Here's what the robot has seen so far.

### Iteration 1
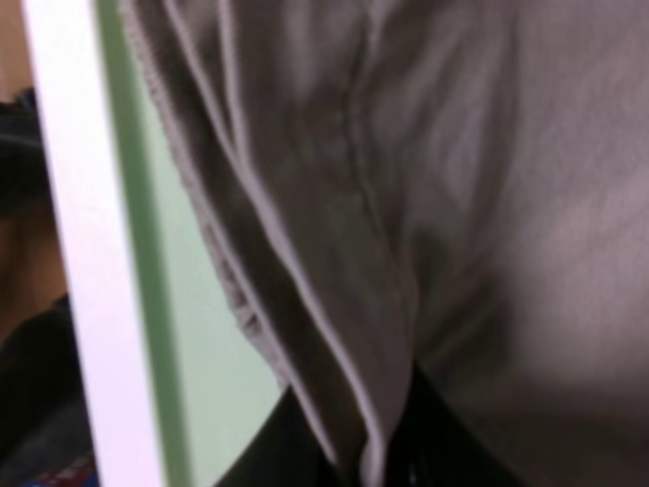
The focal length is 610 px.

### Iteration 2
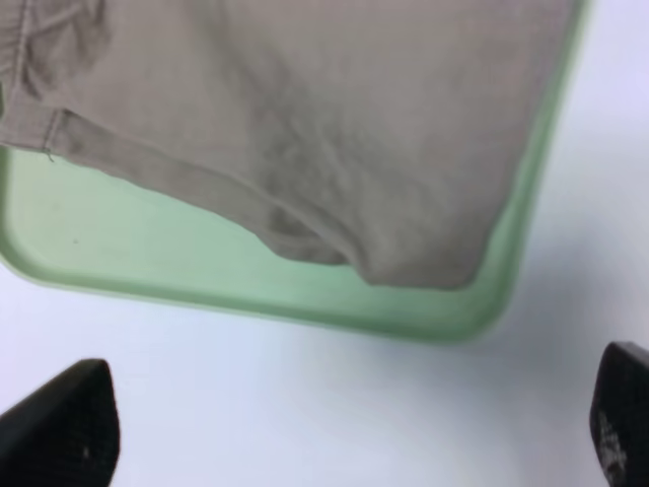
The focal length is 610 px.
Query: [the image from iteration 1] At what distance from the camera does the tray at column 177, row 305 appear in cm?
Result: 23.7cm from the camera.
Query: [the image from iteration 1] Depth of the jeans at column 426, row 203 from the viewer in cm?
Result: Somewhere near 15.6cm.
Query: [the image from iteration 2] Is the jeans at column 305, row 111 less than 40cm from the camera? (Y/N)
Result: Y
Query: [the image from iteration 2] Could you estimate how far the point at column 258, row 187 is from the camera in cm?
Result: I'd estimate 31.7cm.
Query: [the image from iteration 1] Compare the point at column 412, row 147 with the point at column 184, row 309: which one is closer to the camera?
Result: The point at column 412, row 147 is closer to the camera.
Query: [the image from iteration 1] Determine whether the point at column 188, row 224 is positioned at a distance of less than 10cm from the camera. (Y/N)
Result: N
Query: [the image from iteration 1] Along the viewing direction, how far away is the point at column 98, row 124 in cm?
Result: The point at column 98, row 124 sits about 23.7cm away.
